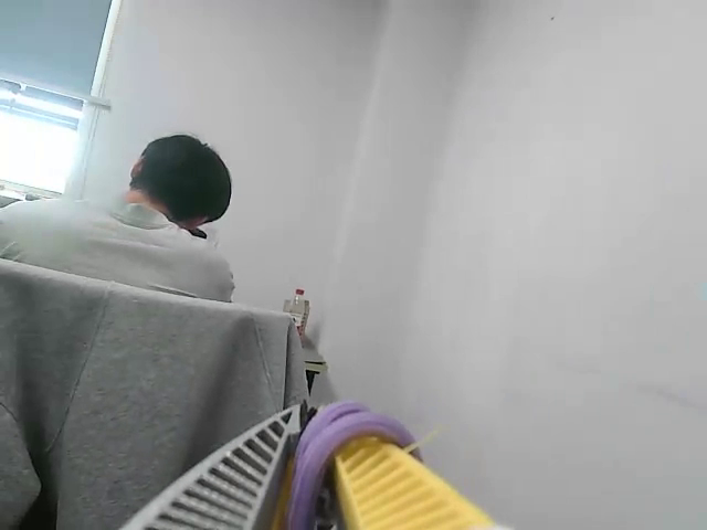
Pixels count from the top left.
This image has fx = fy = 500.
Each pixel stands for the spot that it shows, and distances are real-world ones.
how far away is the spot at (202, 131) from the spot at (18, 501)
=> 1.68 m
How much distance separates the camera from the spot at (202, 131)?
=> 1.99 m
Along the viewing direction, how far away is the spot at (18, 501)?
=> 0.50 m
